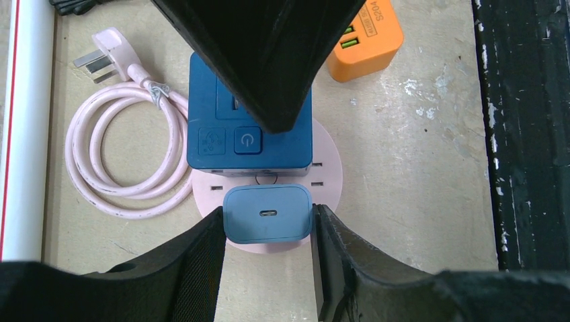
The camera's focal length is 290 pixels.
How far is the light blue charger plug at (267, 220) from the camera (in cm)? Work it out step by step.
True span ≈ 2.7 cm
Endpoints: (266, 185), (269, 242)
Apparent span = √((269 - 266)² + (242 - 185)²) = 57 px
Distance = focal length × true span / apparent span = 290 × 2.7 / 57 = 13.7 cm
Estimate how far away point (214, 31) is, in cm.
7.1
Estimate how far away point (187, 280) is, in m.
0.079
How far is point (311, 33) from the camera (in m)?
0.091
